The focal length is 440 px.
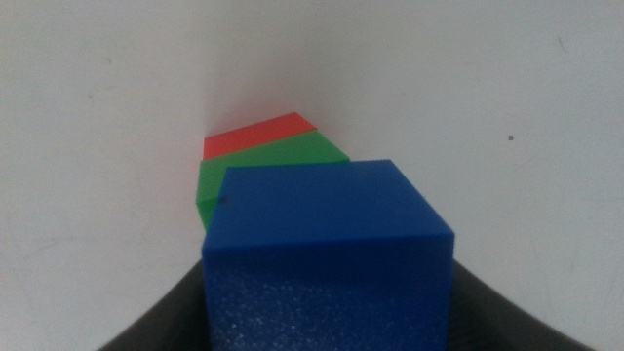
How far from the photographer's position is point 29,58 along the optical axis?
0.650ft

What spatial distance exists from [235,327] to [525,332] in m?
0.05

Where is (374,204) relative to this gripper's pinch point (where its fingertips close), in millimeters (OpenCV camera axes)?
(13, -21, 6)

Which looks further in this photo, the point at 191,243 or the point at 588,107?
the point at 588,107

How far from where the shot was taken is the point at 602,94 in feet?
0.86

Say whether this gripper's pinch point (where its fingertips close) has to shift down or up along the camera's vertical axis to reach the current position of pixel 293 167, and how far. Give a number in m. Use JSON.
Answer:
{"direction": "up", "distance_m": 0.032}

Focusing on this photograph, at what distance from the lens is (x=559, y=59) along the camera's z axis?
0.25m

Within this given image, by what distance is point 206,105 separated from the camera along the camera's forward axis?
0.22 meters

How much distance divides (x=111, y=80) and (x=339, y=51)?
11.1cm

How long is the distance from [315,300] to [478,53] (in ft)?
0.64

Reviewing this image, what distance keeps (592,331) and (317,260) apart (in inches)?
12.02

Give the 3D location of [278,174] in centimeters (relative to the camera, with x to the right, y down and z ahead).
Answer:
(-1.3, -0.1, 14.8)

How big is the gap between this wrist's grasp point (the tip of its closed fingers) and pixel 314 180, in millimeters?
35

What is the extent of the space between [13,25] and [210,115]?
0.09m

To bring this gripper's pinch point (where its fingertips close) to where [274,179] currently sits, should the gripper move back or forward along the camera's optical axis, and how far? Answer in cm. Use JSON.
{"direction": "forward", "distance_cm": 2.2}

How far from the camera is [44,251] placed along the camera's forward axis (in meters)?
0.22

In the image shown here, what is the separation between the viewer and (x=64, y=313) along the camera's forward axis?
23.0 cm

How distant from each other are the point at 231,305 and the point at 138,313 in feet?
0.57

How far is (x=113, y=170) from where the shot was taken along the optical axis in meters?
0.22

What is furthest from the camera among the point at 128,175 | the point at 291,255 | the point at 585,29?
the point at 585,29

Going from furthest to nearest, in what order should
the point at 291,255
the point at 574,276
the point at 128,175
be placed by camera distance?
the point at 574,276
the point at 128,175
the point at 291,255

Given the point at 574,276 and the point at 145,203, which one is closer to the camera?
the point at 145,203

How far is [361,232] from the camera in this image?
9.8 centimetres

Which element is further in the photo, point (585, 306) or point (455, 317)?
point (585, 306)

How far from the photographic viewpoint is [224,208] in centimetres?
11.2

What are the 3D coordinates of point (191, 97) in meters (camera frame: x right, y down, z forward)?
(-0.061, -0.039, 0.216)

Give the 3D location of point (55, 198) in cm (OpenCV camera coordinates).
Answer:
(-12.7, 1.0, 21.5)
